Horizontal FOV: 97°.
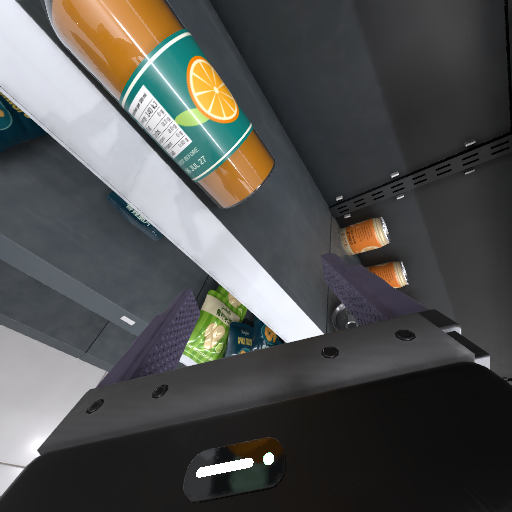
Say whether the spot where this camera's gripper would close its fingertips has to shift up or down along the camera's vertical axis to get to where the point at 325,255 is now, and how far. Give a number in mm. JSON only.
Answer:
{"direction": "up", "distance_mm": 24}

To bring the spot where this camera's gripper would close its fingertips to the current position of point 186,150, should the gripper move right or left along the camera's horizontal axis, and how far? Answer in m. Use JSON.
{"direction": "left", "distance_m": 0.052}

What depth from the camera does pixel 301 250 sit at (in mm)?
342

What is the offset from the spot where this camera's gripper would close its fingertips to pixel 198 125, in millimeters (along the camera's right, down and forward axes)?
(-40, -111, -33)

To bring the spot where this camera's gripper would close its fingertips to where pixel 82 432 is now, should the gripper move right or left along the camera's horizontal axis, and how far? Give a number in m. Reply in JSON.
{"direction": "left", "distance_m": 0.048}

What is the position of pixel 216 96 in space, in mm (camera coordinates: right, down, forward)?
(-27, -107, 153)

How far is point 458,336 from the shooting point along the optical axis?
0.231ft

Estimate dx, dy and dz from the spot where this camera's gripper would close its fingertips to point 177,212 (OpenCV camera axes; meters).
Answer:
(-0.073, -0.063, 0.020)

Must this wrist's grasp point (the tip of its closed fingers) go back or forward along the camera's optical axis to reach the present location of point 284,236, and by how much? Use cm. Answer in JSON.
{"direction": "forward", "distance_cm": 12.7}

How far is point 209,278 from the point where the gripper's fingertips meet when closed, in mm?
546

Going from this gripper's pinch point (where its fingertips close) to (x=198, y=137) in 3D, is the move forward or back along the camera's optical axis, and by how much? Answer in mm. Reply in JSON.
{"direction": "back", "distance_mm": 29}

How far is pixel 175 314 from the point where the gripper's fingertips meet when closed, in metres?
0.067

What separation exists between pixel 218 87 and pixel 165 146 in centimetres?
5.5

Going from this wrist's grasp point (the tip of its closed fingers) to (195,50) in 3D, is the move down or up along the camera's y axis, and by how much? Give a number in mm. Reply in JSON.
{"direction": "up", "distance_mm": 155}

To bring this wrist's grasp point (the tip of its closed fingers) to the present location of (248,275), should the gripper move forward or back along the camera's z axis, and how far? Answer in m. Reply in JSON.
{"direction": "forward", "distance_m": 0.067}

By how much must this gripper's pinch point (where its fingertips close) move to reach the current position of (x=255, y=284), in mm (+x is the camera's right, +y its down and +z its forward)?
(-3, 9, 75)

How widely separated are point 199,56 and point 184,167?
0.070 metres

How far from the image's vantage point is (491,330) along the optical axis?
27.18 inches

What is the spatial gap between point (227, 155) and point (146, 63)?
0.217 ft

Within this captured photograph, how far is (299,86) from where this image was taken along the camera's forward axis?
377 millimetres
